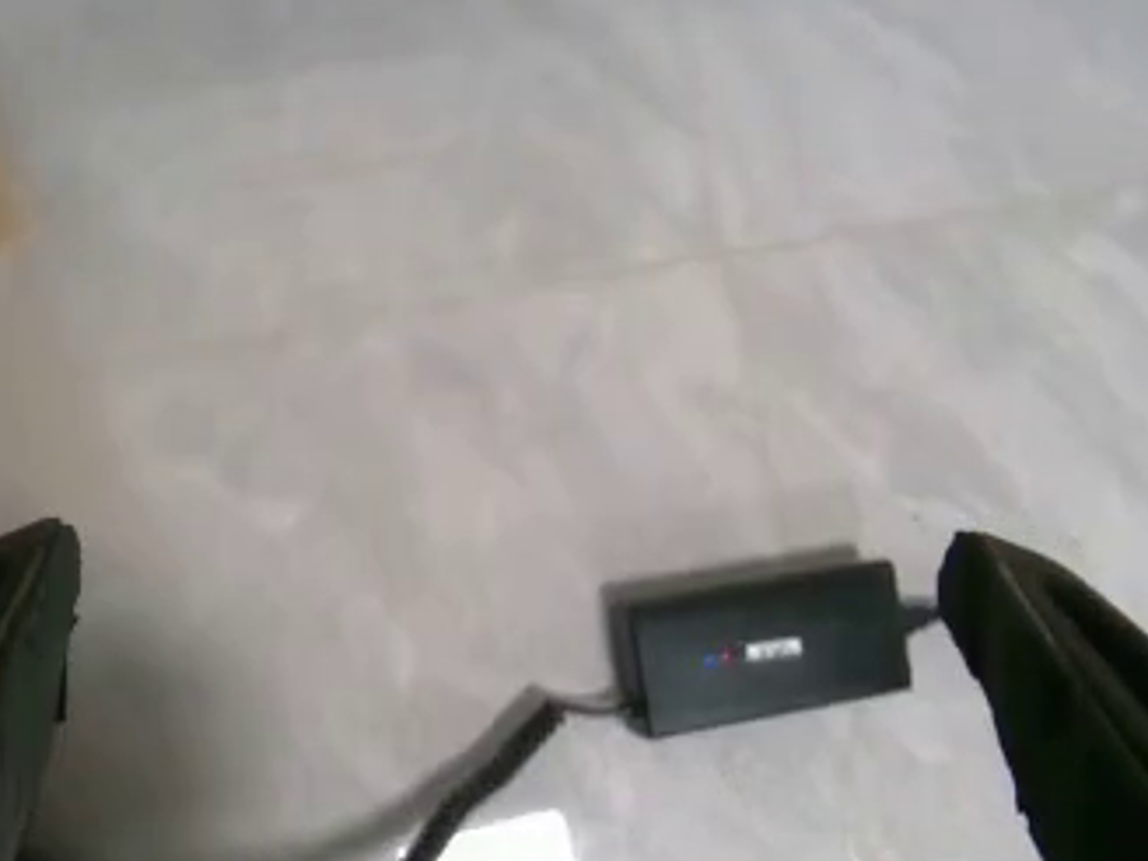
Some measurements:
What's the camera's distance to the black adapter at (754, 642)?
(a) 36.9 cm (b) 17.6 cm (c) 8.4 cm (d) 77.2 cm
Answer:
d
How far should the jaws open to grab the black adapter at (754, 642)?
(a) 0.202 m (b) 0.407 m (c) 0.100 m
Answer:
c
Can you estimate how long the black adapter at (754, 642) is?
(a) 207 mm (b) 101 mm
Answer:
a
